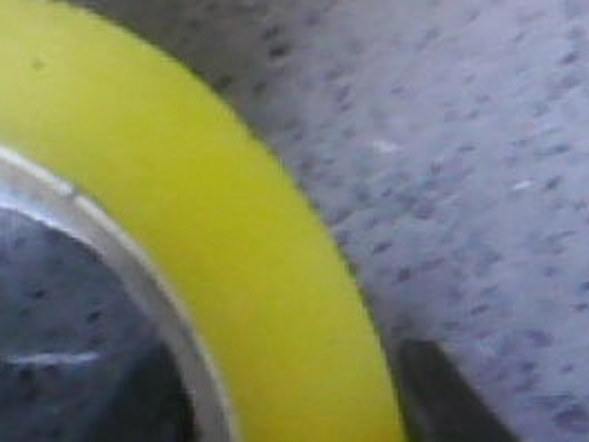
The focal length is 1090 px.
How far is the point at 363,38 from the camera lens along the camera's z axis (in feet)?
0.503

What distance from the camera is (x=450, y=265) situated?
0.499ft

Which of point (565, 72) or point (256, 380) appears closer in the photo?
point (256, 380)

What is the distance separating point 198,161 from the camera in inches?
3.83

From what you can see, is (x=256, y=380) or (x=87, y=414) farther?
(x=87, y=414)

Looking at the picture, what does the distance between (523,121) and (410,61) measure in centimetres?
1.8

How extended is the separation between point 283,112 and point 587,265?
0.048 meters

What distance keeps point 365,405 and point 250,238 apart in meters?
0.018

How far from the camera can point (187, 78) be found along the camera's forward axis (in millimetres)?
97

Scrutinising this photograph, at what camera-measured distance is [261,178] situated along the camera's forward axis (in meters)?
0.099

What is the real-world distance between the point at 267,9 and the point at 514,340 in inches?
2.26

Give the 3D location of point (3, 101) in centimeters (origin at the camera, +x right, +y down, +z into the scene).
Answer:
(-2.5, -1.0, 9.3)

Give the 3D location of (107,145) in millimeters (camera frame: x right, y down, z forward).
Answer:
(-16, -7, 95)

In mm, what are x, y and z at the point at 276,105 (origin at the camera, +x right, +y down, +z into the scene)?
(-2, -16, 151)

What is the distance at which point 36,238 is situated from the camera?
5.73 inches

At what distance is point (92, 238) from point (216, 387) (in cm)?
1.7

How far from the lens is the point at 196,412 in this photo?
9.6cm

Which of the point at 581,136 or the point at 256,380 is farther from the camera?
the point at 581,136

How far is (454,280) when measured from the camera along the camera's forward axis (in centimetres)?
15.2

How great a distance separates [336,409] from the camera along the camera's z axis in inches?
3.82
